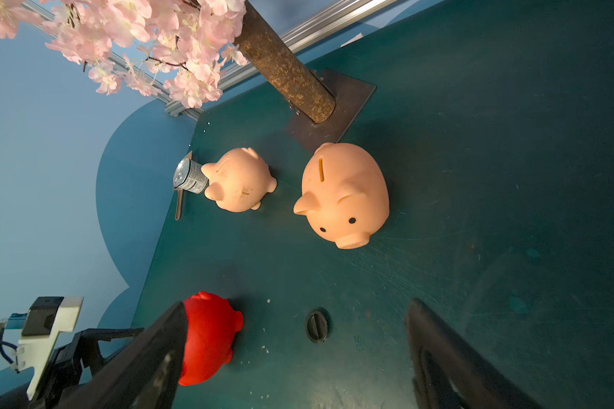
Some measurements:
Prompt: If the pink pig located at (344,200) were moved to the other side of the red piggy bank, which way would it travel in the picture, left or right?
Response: left

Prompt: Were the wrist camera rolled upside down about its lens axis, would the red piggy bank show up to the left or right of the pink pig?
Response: right

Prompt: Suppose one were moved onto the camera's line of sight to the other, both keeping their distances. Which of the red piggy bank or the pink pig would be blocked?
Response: the red piggy bank

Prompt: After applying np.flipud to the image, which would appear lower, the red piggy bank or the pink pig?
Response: the pink pig

